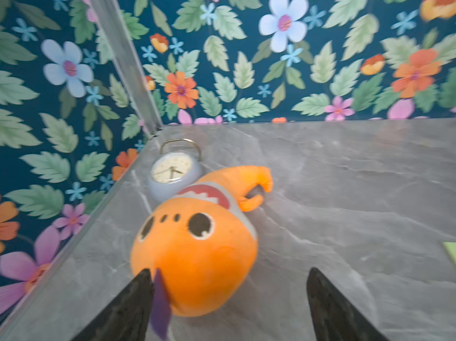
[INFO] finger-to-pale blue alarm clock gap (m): 0.24
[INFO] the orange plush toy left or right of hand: left
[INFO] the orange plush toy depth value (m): 0.16
